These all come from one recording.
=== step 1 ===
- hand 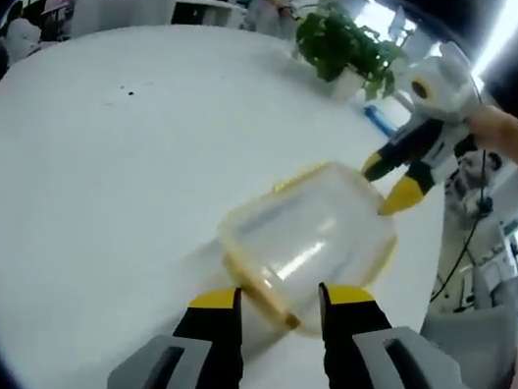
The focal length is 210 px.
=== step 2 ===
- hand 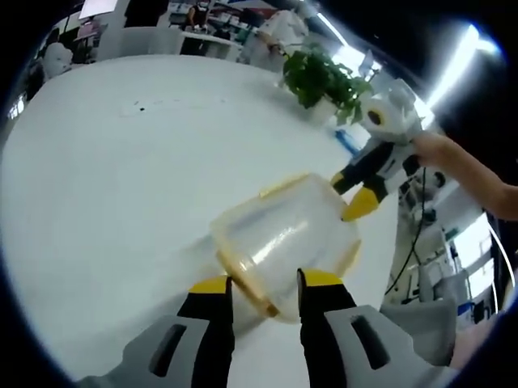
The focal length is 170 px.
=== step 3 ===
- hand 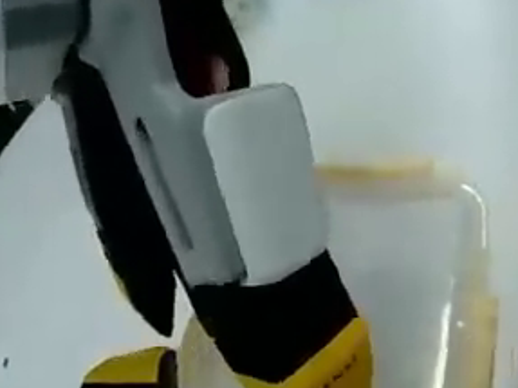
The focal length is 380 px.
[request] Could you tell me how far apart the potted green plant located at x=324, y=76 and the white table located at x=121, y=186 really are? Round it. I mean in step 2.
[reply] It's about 59 centimetres.
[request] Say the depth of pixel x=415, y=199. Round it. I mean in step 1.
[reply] Approximately 16 centimetres.
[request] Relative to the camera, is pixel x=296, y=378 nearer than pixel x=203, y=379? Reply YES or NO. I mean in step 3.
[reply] YES
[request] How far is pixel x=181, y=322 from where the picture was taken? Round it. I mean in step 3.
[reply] It's about 25 centimetres away.
